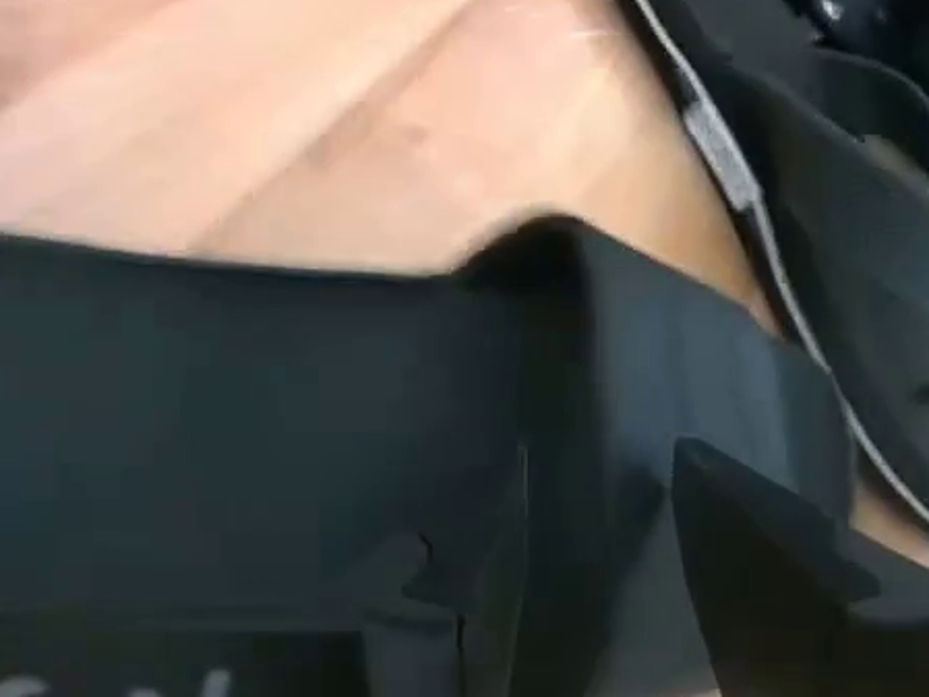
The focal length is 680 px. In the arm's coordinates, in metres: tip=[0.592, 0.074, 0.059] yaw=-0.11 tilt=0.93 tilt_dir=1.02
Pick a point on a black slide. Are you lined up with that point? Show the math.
Black slide: pixel (201, 445)
Going straight down, the gripper lands at: (606, 462)
Offset right in the image ~ -0.059 m
Offset up in the image ~ 0.006 m
Image right, in the arm's axes = (cos(yaw), sin(yaw)) = (cos(-0.11), sin(-0.11)) = (0.994, -0.110)
Image up, in the arm's axes = (-sin(yaw), cos(yaw)) = (0.110, 0.994)
Move = offset right * image right + offset up * image up = -0.059 * (0.994, -0.110) + 0.006 * (0.110, 0.994) = (-0.058, 0.012) m
Target = tip + move = (0.592, 0.074) + (-0.058, 0.012) = (0.534, 0.086) m
Distance to move = sqrt((-0.058)**2 + 0.012**2) = 0.059 m
Lined up (within 0.02 m)? 0.059 >= 0.02, so no
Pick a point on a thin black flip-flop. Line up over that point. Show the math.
Thin black flip-flop: pixel (882, 280)
Going straight down, the gripper lands at: (606, 462)
Offset right in the image ~ 0.119 m
Offset up in the image ~ 0.080 m
Image right, in the arm's axes = (cos(yaw), sin(yaw)) = (cos(-0.11), sin(-0.11)) = (0.994, -0.110)
Image up, in the arm's axes = (-sin(yaw), cos(yaw)) = (0.110, 0.994)
Move = offset right * image right + offset up * image up = 0.119 * (0.994, -0.110) + 0.080 * (0.110, 0.994) = (0.127, 0.066) m
Target = tip + move = (0.592, 0.074) + (0.127, 0.066) = (0.719, 0.140) m
Distance to move = sqrt(0.127**2 + 0.066**2) = 0.143 m
Lined up to begin with (within 0.02 m)? 0.143 >= 0.02, so no
